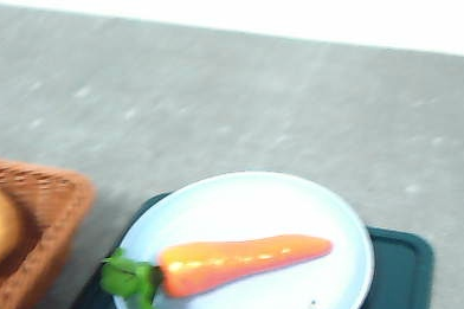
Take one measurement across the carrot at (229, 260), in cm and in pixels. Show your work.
Real size ≈ 13.4 cm
Edge pixels: (163, 274), (328, 241)
Size in the image = √((328 − 163)² + (274 − 241)²) = 168 px
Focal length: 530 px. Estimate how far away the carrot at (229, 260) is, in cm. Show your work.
Distance = focal length × real size ÷ size in the image = 530 × 13.4 ÷ 168 = 42.3 cm
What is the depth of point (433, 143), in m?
0.566
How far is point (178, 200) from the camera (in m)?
0.468
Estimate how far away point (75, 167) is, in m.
0.547
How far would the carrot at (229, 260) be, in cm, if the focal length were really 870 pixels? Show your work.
Distance = focal length × real size ÷ size in the image = 870 × 13.4 ÷ 168 = 69.4 cm
